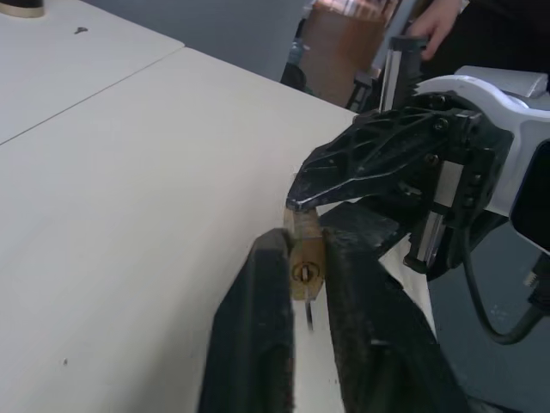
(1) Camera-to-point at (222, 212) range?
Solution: 28.6 centimetres
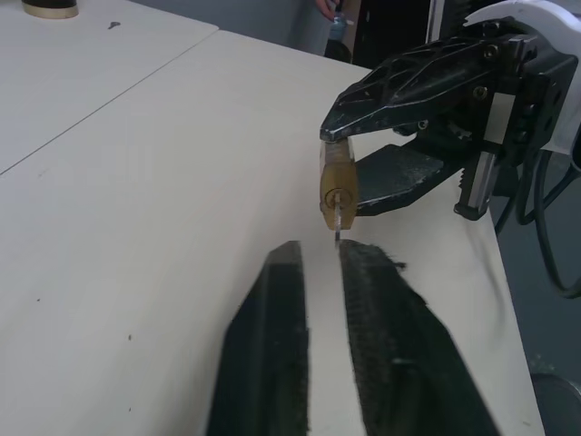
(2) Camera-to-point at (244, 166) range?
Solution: 30.9 centimetres
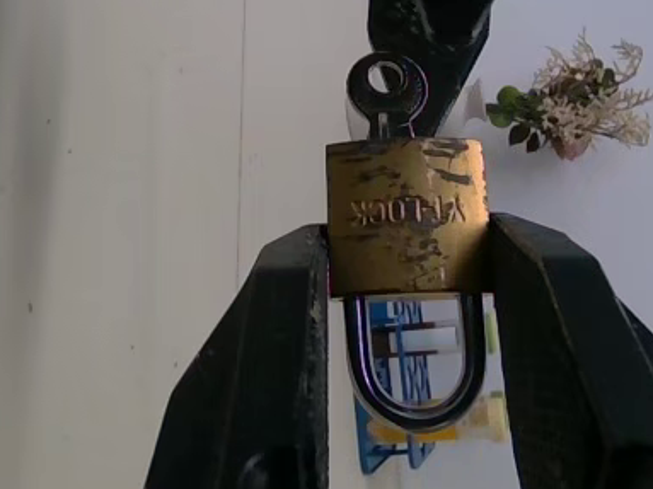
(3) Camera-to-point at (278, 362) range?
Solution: 6.9 centimetres
